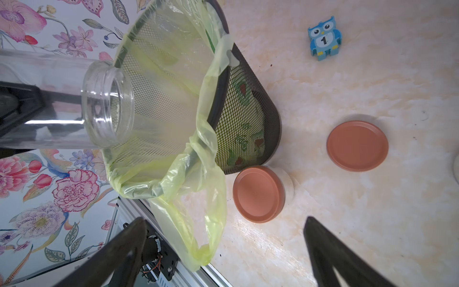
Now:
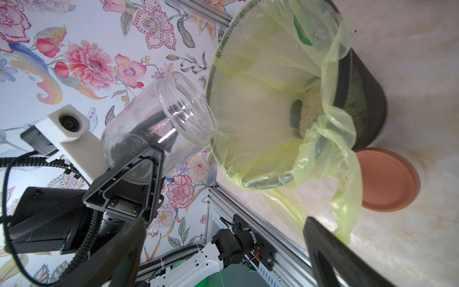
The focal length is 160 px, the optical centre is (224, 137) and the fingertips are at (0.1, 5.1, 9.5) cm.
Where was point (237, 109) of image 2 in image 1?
[152, 105]
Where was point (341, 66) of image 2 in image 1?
[218, 83]
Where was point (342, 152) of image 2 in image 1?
[203, 168]
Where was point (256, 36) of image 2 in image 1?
[175, 32]
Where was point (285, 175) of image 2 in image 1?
[158, 186]
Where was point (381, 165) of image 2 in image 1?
[263, 182]
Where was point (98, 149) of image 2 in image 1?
out of view
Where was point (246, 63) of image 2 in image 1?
[166, 57]
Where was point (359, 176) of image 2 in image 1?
[224, 192]
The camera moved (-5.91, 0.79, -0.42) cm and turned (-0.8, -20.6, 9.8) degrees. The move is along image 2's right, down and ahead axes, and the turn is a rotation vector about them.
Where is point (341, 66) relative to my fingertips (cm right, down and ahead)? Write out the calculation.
Same point in image 1: (218, 83)
Lens distortion: small
With the camera's turn undone = (218, 83) rotated by (0.8, 20.6, -9.8) degrees = (267, 75)
Shift in x = 267 − 341 = -74 px
Pixels from centre = 267 − 224 = 43 px
Depth = (focal length × move right − pixels from centre × move ahead) / shift = (160 × (-5.91) − 43 × (-0.42)) / (-74) = (-945.6 − (-18.06)) / (-74) = -927.54 / (-74) = 12.5 cm
Right of the camera ≈ 9.1 cm
Down from the camera ≈ -5.2 cm
Offset = (right, down, depth) − fingertips = (9.1, -5.2, 12.5) − (0.1, 5.1, 9.5) = (9.0, -10.3, 3.0) cm
Is that point where the fingertips would close? no
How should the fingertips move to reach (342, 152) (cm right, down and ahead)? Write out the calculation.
Same point in image 1: (203, 168)
Lens distortion: small
With the camera's turn undone = (203, 168) rotated by (0.8, 20.6, -9.8) degrees = (267, 165)
Shift in x = 267 − 342 = -75 px
Pixels from centre = 267 − 224 = 43 px
Depth = (focal length × move right − pixels from centre × move ahead) / shift = (160 × (-5.91) − 43 × (-0.42)) / (-75) = (-945.6 − (-18.06)) / (-75) = -927.54 / (-75) = 12.4 cm
Right of the camera = (x − centre x) × depth / focal length = (342 − 224) × 12.4 / 160 = 9.1 cm
Down from the camera = (y − centre y) × depth / focal length = (152 − 137) × 12.4 / 160 = 1.2 cm
Offset = (right, down, depth) − fingertips = (9.1, 1.2, 12.4) − (0.1, 5.1, 9.5) = (9.0, -3.9, 2.9) cm
Is that point where the fingertips would close? no
